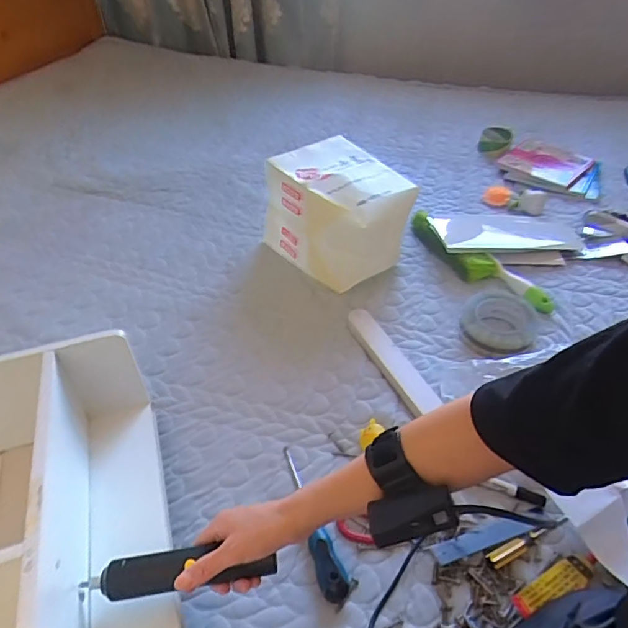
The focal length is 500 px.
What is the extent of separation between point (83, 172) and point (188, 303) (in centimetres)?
55.6

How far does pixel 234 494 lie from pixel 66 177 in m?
0.930

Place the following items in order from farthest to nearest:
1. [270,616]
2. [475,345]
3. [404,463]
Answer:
1. [475,345]
2. [270,616]
3. [404,463]

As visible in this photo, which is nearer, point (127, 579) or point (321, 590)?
point (127, 579)

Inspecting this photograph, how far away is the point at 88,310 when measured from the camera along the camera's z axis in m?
0.846

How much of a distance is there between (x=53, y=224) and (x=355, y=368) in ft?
2.349

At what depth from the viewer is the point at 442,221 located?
100.8cm

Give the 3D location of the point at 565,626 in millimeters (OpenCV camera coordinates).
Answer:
(222, 275, 436)

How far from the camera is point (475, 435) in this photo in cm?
39.7

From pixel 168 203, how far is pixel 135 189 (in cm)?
10.8

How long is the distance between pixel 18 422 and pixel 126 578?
0.284m

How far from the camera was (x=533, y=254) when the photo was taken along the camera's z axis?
960mm

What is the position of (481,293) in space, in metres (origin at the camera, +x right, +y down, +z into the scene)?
(0.296, -0.037, 0.876)

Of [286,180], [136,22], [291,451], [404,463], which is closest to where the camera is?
[404,463]

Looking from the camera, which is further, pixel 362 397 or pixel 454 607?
pixel 362 397

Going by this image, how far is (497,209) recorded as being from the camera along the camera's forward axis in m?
1.100

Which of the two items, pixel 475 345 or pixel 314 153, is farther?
pixel 314 153

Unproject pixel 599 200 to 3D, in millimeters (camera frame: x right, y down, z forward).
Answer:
(634, -251, 1098)

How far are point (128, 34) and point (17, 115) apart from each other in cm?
81.1

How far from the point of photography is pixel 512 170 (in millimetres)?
1174

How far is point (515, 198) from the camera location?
3.634ft

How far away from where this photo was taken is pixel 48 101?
1.405 meters

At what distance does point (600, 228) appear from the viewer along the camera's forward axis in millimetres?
1017
